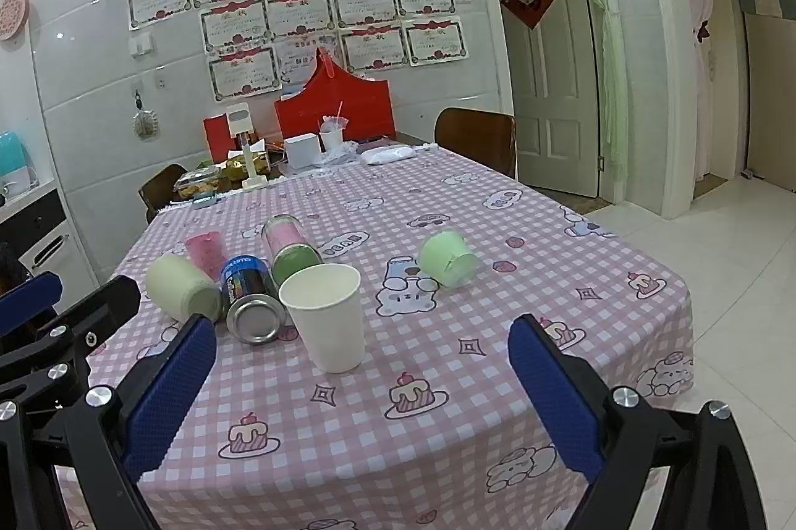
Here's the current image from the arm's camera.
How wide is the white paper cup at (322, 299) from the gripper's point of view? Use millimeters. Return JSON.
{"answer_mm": 61}
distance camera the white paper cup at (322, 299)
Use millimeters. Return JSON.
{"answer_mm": 335}
